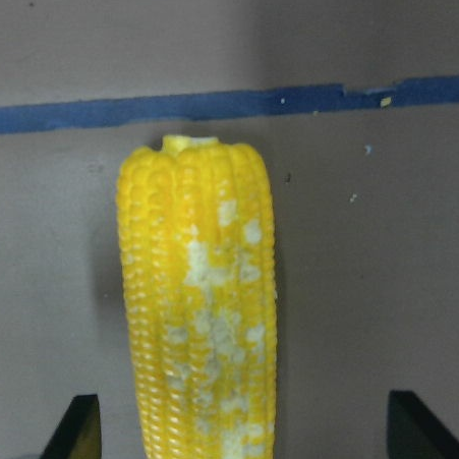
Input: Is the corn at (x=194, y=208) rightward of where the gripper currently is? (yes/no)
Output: No.
